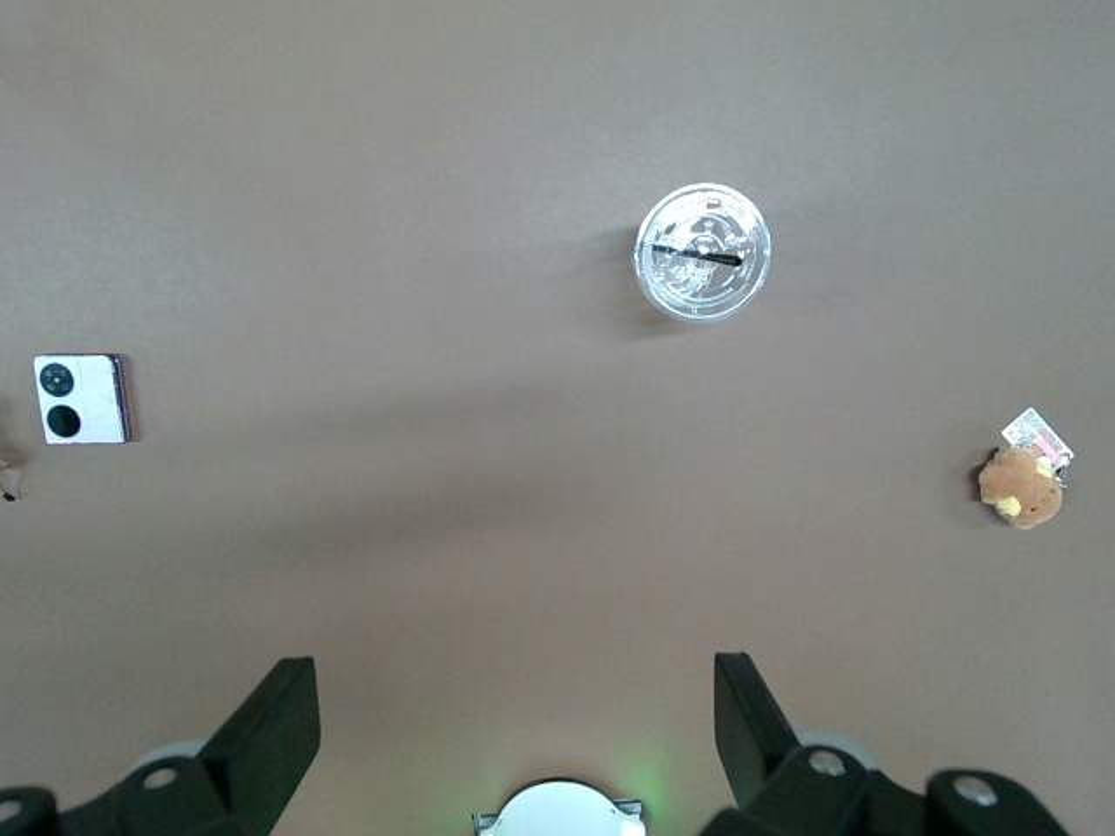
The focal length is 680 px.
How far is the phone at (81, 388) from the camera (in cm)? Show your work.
Real span ≈ 8.3 cm
Edge pixels: (77, 356), (88, 443)
Span in pixels = √((88 - 77)² + (443 - 356)²) = 88 px
Depth = focal length · real span / span in pixels = 680 · 8.3 / 88 = 64.1 cm
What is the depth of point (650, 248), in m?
0.50
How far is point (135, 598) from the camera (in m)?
0.70
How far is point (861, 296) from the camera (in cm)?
62.9
